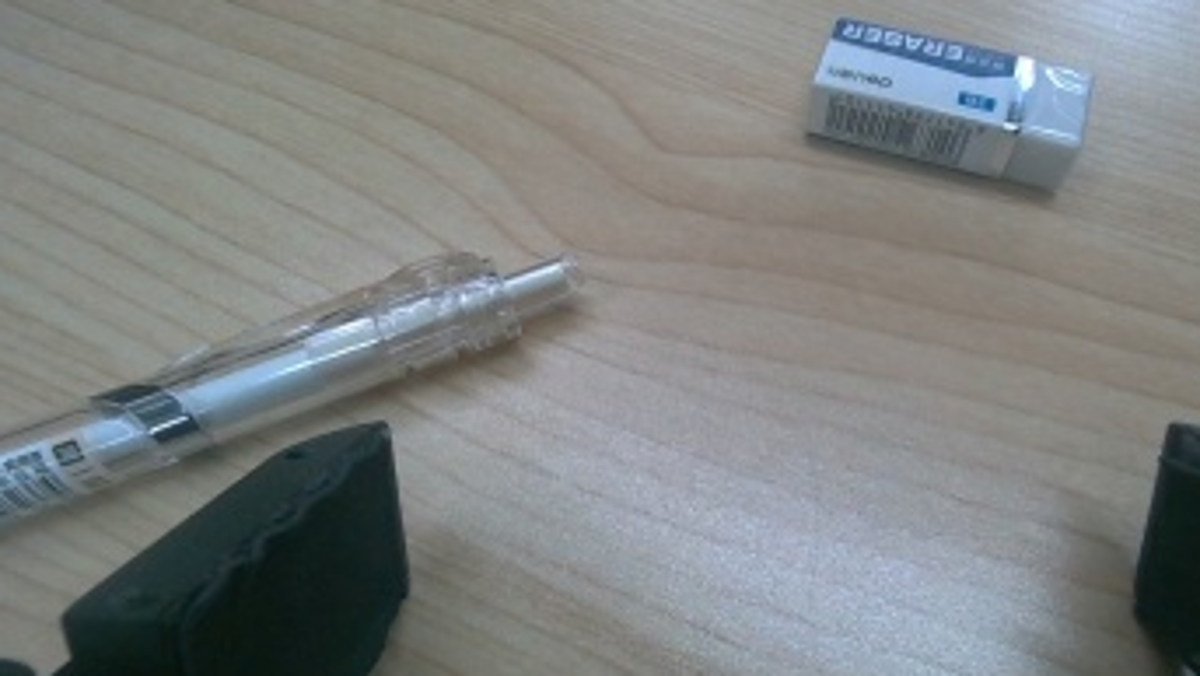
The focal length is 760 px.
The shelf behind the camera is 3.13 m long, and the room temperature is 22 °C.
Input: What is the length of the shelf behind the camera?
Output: The shelf behind the camera is 3.13 m long.
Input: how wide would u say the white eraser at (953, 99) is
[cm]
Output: 2.0 cm
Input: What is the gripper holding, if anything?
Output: The gripper isn't holding anything.
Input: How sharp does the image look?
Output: Somewhat soft and grainy.
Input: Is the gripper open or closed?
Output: It is open.
